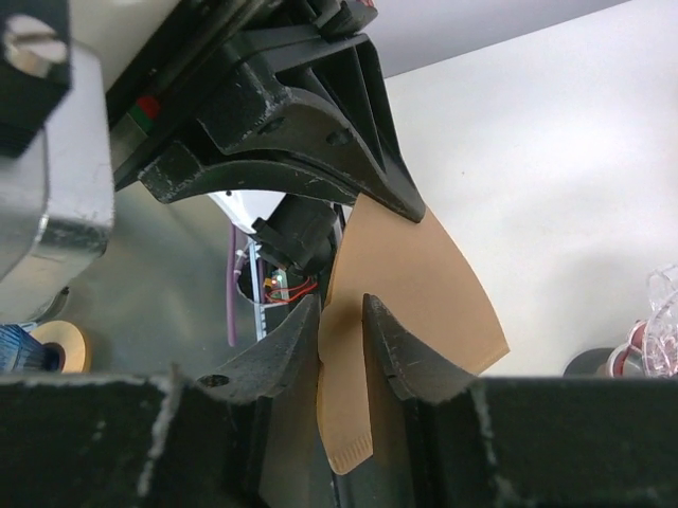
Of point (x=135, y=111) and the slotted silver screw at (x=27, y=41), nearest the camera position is the slotted silver screw at (x=27, y=41).
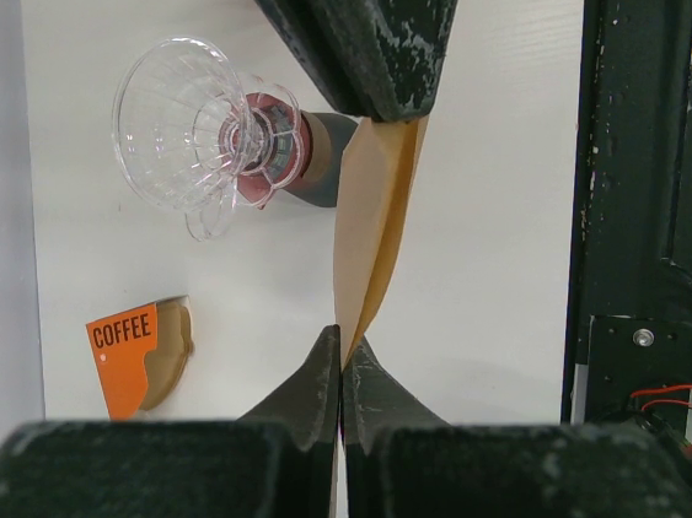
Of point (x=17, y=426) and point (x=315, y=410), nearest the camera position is point (x=315, y=410).
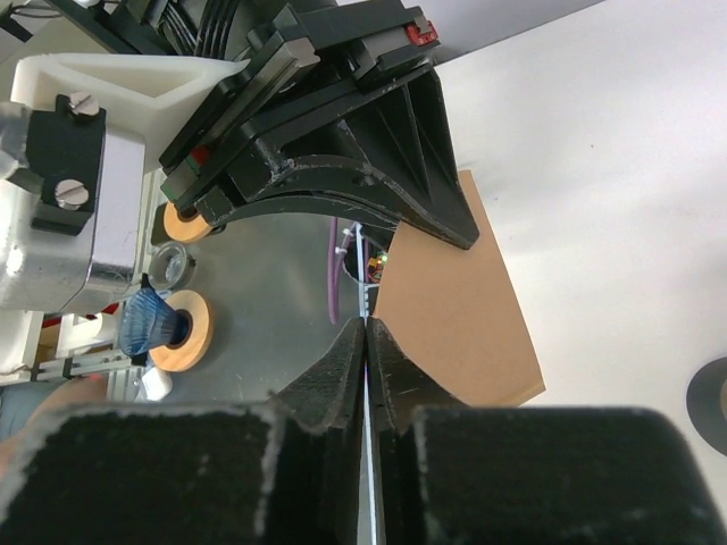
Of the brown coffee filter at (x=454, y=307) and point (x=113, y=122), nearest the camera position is point (x=113, y=122).
